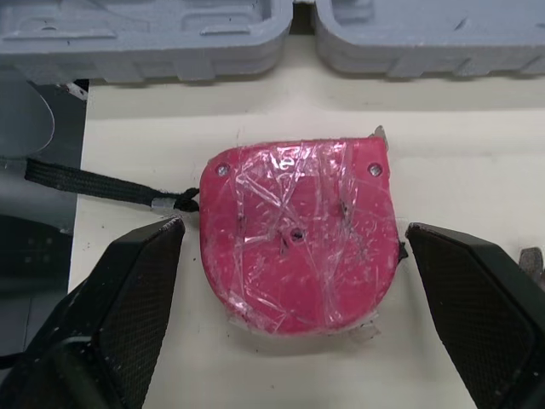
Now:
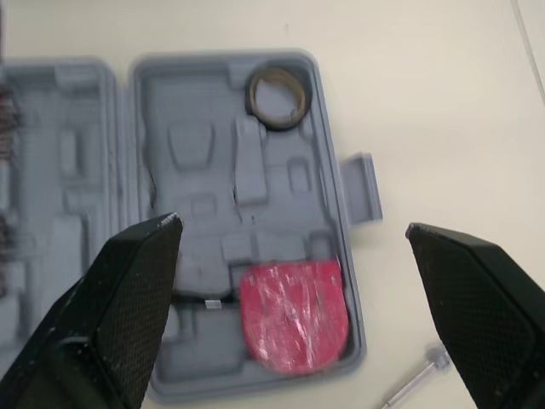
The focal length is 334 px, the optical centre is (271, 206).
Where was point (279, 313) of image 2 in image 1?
moved
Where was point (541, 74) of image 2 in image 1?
out of view
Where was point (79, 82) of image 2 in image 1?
out of view
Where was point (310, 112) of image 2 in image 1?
out of view
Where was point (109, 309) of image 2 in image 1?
on the gripper
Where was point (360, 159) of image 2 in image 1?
out of view
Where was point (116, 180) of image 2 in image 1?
out of view
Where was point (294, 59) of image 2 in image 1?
out of view
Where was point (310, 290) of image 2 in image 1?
moved
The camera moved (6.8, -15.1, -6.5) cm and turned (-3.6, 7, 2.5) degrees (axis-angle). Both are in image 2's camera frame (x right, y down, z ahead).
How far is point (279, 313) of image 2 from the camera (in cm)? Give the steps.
Same point in image 1: it moved, so can't triangulate
Depth ≈ 18.0 cm
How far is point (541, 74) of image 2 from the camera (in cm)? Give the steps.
Same point in image 1: out of view, so can't triangulate
Depth ≈ 26.5 cm
